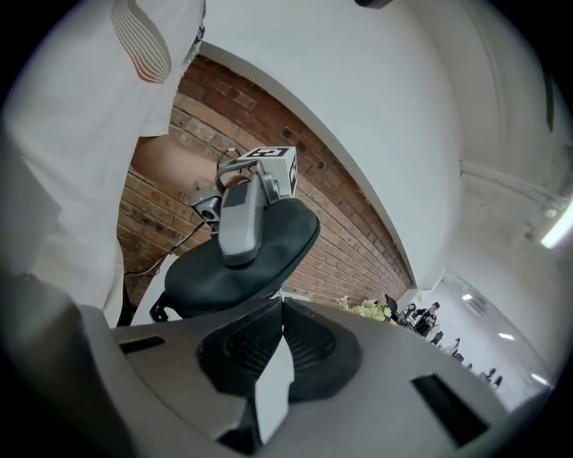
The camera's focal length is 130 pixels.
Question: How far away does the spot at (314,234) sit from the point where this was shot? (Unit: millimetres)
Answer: 126 mm.

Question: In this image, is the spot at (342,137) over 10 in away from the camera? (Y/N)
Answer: Y.

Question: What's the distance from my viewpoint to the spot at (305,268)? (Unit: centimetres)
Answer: 77.1 cm.

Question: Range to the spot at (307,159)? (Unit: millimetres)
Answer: 509 mm.

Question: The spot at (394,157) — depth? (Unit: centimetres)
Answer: 46.4 cm.

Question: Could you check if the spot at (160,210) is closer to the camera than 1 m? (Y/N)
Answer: Y.

